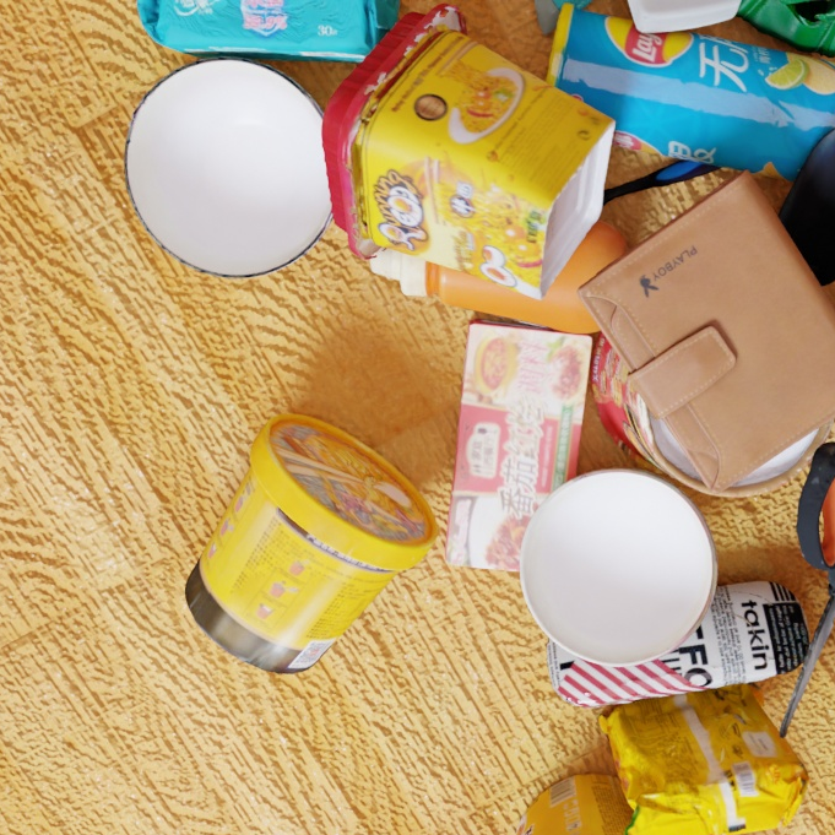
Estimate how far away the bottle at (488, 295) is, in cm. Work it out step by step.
Edges: (373, 273), (624, 240)
Physical size ≈ 14.8 cm
Size in the image = √((624 - 373)² + (273 - 240)²) = 253 px
Focal length ≈ 1130 px
Distance from the camera = focal length × physical size / size in the image = 1130 × 14.8 / 253 = 66.1 cm
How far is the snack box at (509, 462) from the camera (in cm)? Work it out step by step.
Edges: (531, 326), (506, 571)
Physical size ≈ 15.2 cm
Size in the image = √((531 - 506)² + (571 - 326)²) = 246 px
Distance from the camera = focal length × physical size / size in the image = 1130 × 15.2 / 246 = 69.8 cm
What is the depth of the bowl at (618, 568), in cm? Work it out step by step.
Edges: (519, 568), (717, 568)
Physical size ≈ 11.7 cm
Size in the image = 717 - 519 = 198 px
Distance from the camera = focal length × physical size / size in the image = 1130 × 11.7 / 198 = 66.8 cm
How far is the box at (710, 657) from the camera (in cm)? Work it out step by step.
Edges: (546, 666), (805, 623)
Physical size ≈ 16.7 cm
Size in the image = √((805 - 546)² + (666 - 623)²) = 263 px
Distance from the camera = focal length × physical size / size in the image = 1130 × 16.7 / 263 = 71.8 cm
